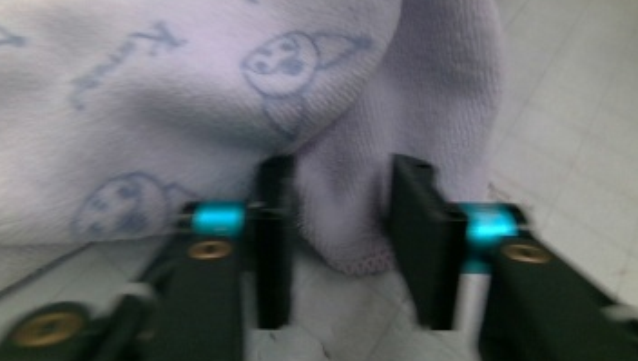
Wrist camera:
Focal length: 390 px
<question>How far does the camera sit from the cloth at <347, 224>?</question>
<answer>About 3.7in.</answer>
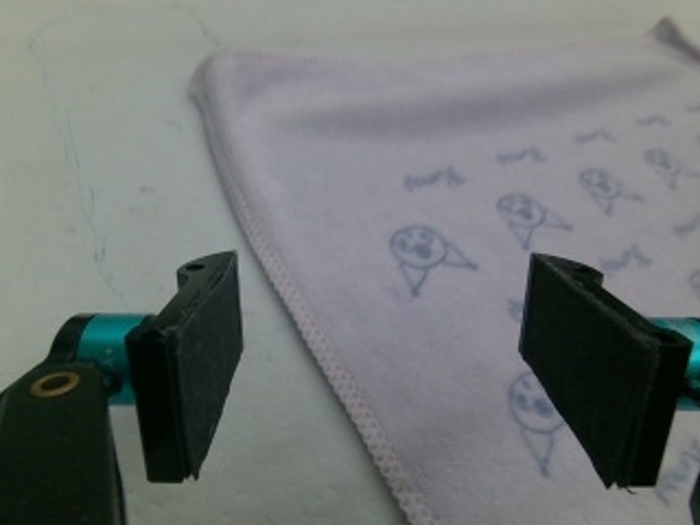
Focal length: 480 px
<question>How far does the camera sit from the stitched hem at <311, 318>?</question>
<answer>About 5.5in.</answer>
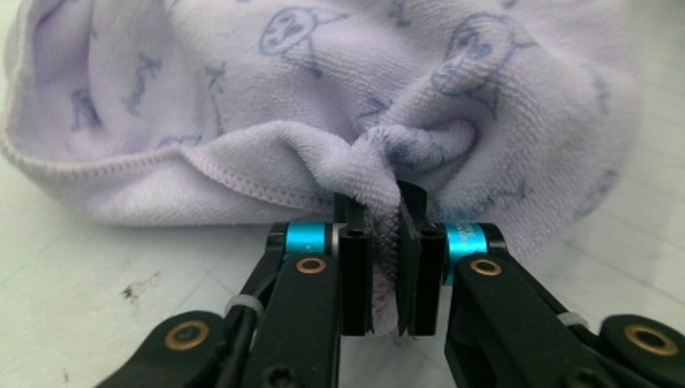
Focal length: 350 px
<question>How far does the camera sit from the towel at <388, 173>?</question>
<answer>About 3.4in.</answer>
